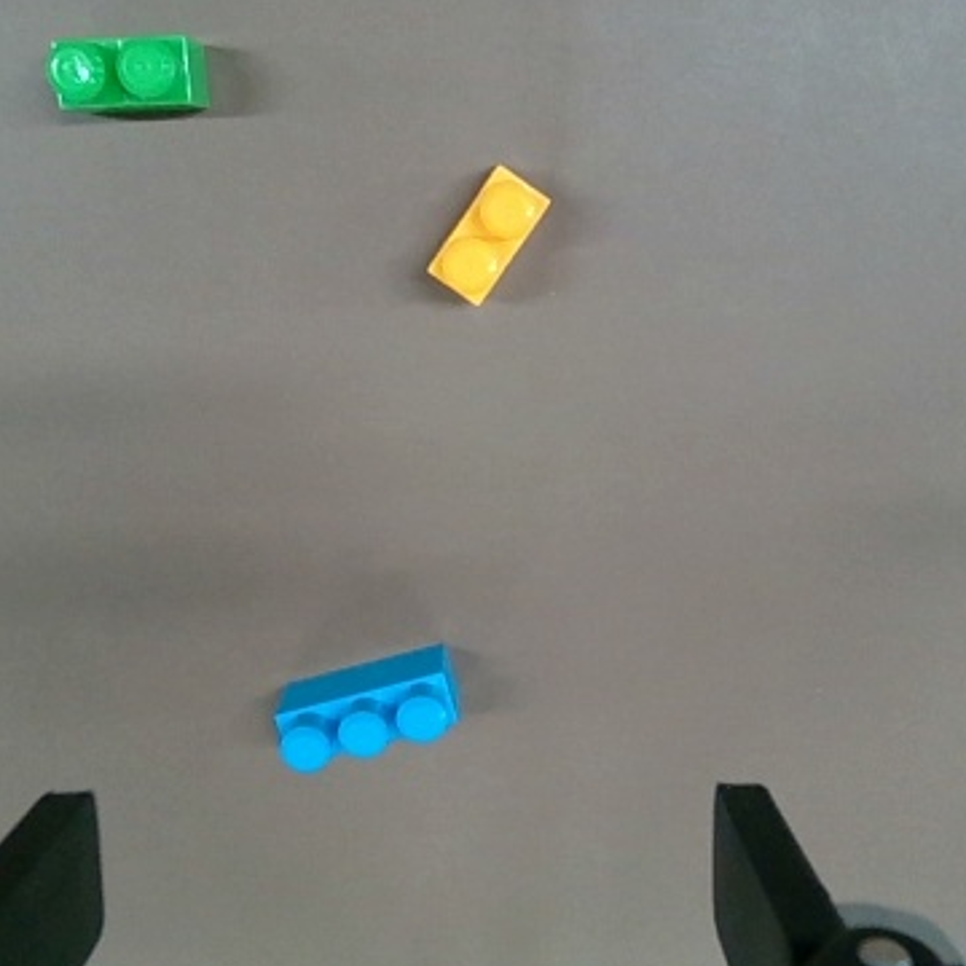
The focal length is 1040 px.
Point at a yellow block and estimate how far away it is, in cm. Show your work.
Location: (508, 207)
Opposite edges: (453, 287), (524, 183)
Span in the image = √((524 − 453)² + (287 − 183)²) = 126 px
True span ≈ 5.9 cm
Depth = focal length × true span ÷ span in the image = 1040 × 5.9 ÷ 126 = 48.7 cm
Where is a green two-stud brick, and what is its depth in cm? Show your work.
Location: (138, 73)
Opposite edges: (52, 77), (207, 71)
Span in the image = √((207 − 52)² + (77 − 71)²) = 155 px
True span ≈ 7.0 cm
Depth = focal length × true span ÷ span in the image = 1040 × 7.0 ÷ 155 = 47.0 cm
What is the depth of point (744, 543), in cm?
58.2
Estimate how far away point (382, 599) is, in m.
0.585
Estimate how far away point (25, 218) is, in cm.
53.3
